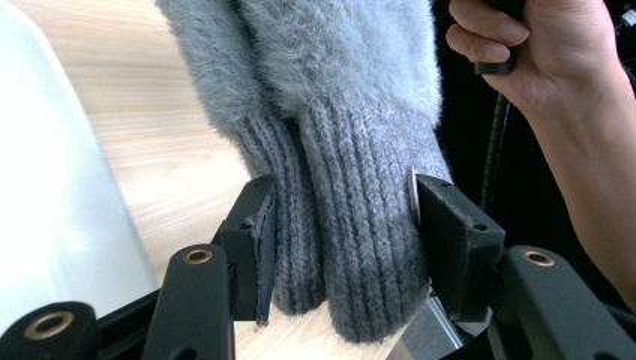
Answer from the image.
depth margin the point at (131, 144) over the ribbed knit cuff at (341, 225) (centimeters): 18
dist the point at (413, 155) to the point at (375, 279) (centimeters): 4
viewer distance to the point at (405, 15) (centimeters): 10
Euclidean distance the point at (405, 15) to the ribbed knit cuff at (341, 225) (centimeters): 7
